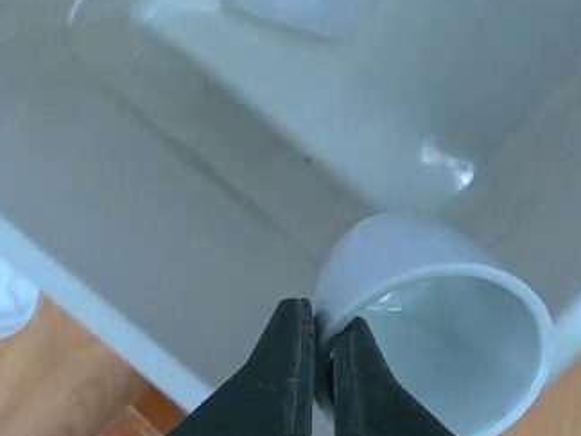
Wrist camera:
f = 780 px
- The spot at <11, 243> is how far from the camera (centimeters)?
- 21.7 cm.
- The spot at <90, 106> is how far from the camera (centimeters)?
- 29.1 cm.
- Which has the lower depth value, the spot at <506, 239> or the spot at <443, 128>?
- The spot at <506, 239>.
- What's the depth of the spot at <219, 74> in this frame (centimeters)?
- 33.7 cm.
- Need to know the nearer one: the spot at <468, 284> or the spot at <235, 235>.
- The spot at <468, 284>.
